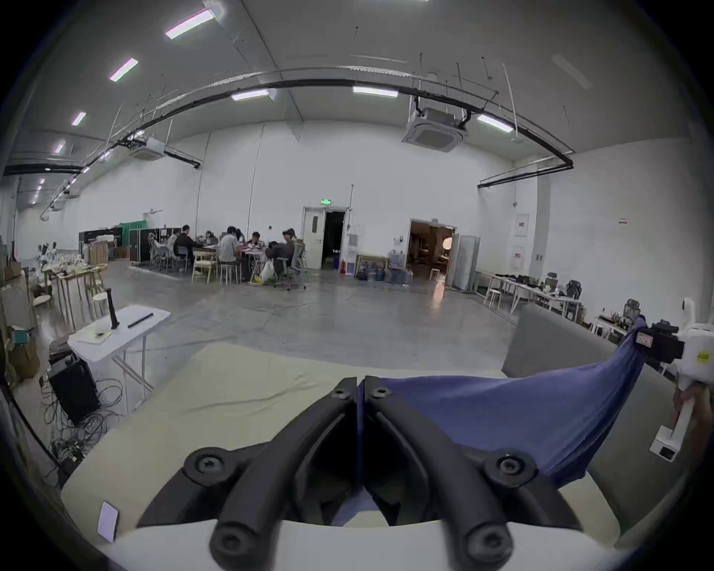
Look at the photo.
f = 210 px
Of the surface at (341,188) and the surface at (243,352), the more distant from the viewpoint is the surface at (341,188).
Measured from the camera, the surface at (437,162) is 6.1 m away.
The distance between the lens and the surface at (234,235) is 4.1 m.
